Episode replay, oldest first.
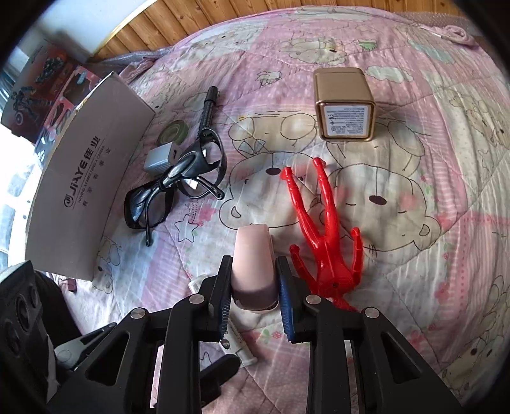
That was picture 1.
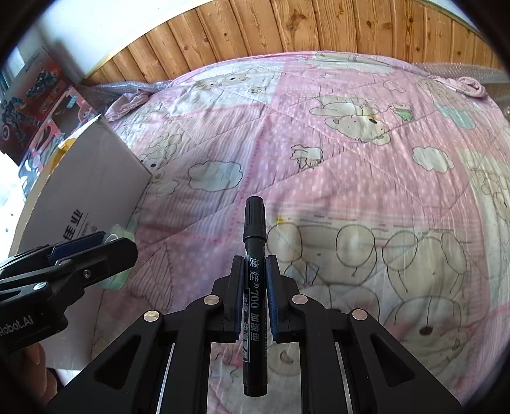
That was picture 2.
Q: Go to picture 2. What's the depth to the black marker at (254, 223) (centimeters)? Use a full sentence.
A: Looking through the camera, the black marker at (254, 223) is about 13.3 cm away.
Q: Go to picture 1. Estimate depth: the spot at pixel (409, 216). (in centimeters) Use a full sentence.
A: Along the camera's viewing axis, the spot at pixel (409, 216) is 11.1 cm out.
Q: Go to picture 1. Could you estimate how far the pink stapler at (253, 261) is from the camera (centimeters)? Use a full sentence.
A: Relative to the camera, the pink stapler at (253, 261) sits at a depth of 10.4 cm.
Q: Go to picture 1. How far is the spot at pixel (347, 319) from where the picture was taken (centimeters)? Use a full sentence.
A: Along the camera's viewing axis, the spot at pixel (347, 319) is 6.7 cm out.
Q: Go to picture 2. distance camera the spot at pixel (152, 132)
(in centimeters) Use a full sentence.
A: The camera is separated from the spot at pixel (152, 132) by 33.2 cm.
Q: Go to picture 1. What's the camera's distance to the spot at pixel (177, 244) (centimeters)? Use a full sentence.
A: The distance between the lens and the spot at pixel (177, 244) is 17.3 cm.
